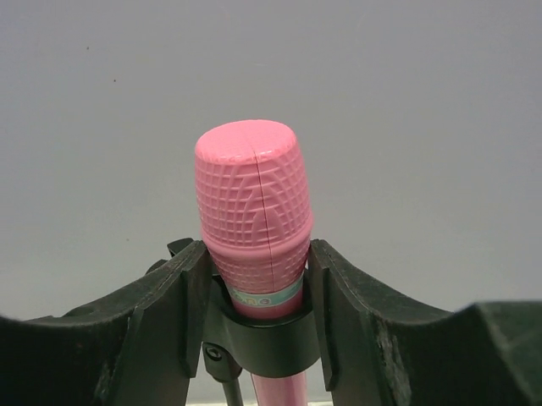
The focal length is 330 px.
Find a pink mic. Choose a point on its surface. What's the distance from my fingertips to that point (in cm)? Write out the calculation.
Where the fingertips would meet: pixel (259, 248), depth: about 14.9 cm
Pink mic: pixel (251, 178), depth: about 10.3 cm
Ahead = object depth - fingertip depth = 10.3 - 14.9 = -4.6 cm
Right of the fingertips: about -0.1 cm
Down from the fingertips: about -2.8 cm
Total distance = sqrt(ahead^2 + right^2 + down^2) = sqrt((-4.6)^2 + (-0.1)^2 + (-2.8)^2) = 5.4 cm
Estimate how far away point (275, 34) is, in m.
0.206
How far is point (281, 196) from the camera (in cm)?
10.8
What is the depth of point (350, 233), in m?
0.292
